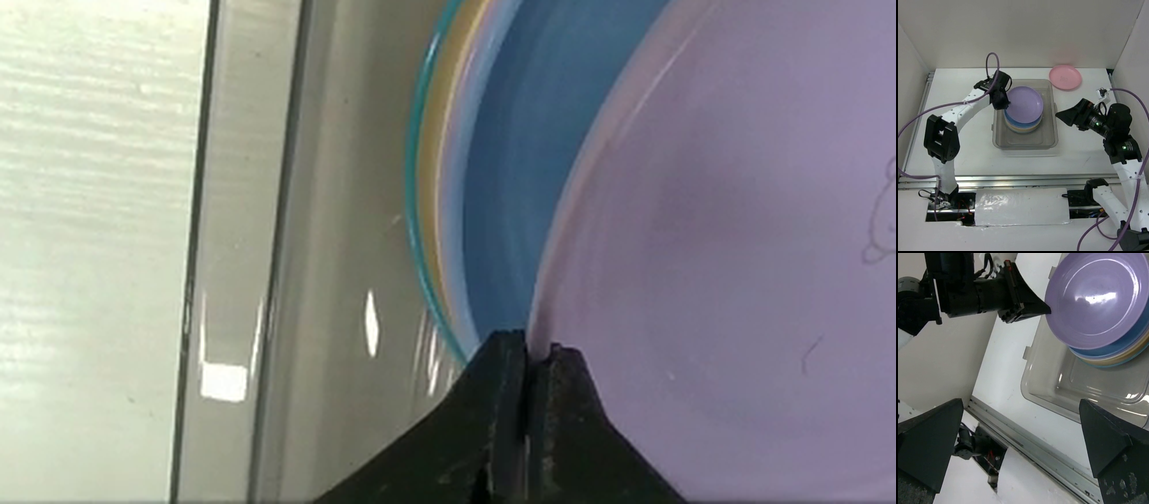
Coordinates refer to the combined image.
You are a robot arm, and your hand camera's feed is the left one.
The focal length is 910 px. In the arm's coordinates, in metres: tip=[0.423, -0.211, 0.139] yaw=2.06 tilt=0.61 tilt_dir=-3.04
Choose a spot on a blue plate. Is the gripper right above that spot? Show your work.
Blue plate: pixel (595, 44)
Where the gripper would land: (471, 242)
Offset right in the picture ≈ 0.033 m
Offset up in the picture ≈ 0.043 m
Picture right, in the arm's axes = (cos(yaw), sin(yaw)) = (cos(2.06), sin(2.06)) = (-0.470, 0.883)
Picture up, in the arm's axes = (-sin(yaw), cos(yaw)) = (-0.883, -0.470)
Move = offset right × picture right + offset up × picture up = 0.033 × (-0.470, 0.883) + 0.043 × (-0.883, -0.470) = (-0.053, 0.009) m
New position = tip + move = (0.423, -0.211) + (-0.053, 0.009) = (0.370, -0.202) m
Length of the move = √((-0.053)² + 0.009²) = 0.054 m
Lined up (within 0.02 m)? 0.054 ≥ 0.02, so no
